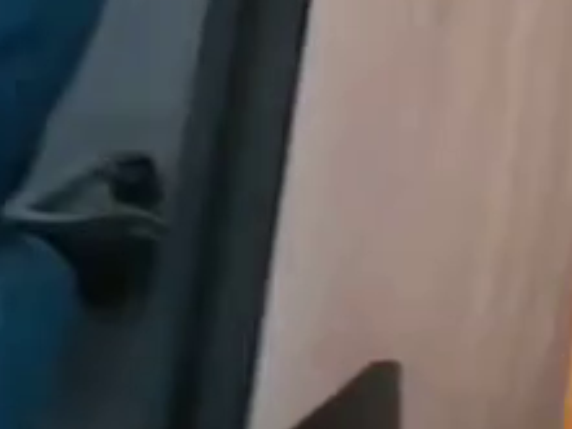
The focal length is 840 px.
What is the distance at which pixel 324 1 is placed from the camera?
16.3cm

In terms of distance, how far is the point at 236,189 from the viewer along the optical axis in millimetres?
155

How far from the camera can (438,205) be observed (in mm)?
143

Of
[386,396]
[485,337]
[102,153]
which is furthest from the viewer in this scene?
[102,153]

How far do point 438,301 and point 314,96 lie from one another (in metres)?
0.04

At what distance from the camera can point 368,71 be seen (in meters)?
0.16

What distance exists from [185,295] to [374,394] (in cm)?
6.5

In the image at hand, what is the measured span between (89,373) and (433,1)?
0.09 meters

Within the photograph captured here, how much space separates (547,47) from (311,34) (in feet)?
0.14

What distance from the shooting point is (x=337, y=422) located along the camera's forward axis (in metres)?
0.08

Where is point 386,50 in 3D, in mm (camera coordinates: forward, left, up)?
(156, -19, 30)

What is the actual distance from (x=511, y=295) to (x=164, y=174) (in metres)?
0.07

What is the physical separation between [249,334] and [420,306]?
0.03 m

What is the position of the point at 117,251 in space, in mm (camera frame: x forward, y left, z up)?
(157, 29, -7)

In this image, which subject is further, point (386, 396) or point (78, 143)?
point (78, 143)

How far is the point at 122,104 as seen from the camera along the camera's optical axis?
168mm

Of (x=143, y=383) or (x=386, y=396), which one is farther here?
(x=143, y=383)

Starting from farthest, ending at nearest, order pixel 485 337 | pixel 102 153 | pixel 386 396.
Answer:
pixel 102 153
pixel 485 337
pixel 386 396

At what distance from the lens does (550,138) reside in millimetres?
141

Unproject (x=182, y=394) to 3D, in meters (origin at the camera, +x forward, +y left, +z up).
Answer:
(0.146, 0.017, -0.030)

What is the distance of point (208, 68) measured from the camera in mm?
165

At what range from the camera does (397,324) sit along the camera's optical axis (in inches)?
5.47
